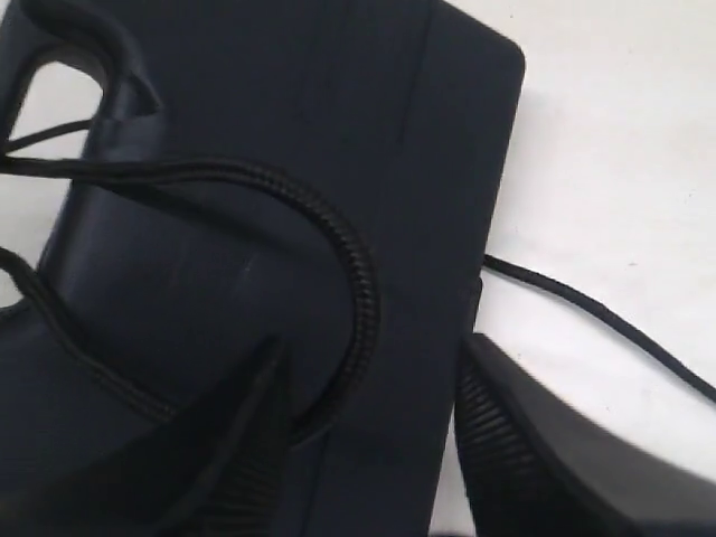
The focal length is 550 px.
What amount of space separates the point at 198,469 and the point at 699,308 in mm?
282

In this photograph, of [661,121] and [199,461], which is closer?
[199,461]

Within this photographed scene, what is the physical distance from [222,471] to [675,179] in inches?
11.75

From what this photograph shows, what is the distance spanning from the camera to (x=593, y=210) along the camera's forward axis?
298 millimetres

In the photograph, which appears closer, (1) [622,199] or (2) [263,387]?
(2) [263,387]

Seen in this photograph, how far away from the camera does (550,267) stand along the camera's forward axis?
295 millimetres

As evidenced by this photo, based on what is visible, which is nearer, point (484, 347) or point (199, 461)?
point (199, 461)

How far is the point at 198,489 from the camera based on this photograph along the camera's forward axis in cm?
6.0

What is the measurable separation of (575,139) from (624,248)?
0.067 metres

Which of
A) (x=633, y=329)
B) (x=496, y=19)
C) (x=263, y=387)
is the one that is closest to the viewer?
(x=263, y=387)

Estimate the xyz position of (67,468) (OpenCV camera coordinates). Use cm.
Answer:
(-8.3, 6.4, 16.1)

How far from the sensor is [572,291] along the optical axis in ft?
0.942

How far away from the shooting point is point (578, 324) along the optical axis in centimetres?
28.5

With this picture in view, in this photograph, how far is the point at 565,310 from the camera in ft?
0.945

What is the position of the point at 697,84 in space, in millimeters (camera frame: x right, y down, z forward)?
(186, -88, 304)

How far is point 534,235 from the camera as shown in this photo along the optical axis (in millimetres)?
301

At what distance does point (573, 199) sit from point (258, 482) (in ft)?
0.849

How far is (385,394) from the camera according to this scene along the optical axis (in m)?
0.218

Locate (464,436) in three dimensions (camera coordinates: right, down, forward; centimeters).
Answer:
(2.1, 3.8, 10.9)

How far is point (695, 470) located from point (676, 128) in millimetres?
174

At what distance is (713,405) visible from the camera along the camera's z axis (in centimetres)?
26.3

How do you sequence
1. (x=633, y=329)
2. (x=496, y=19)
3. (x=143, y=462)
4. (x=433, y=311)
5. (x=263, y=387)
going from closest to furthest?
(x=143, y=462) → (x=263, y=387) → (x=433, y=311) → (x=633, y=329) → (x=496, y=19)

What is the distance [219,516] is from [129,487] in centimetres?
1.1
